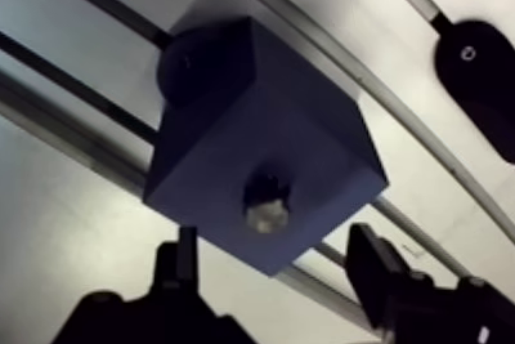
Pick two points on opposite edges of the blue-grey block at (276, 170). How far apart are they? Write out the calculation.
True size ≈ 11.0 cm
Endpoints: (157, 77), (342, 222)
Apparent size = √((342 − 157)² + (222 − 77)²) = 235 px
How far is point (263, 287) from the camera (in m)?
0.328
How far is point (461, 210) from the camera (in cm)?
28.5
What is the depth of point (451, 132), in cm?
25.1
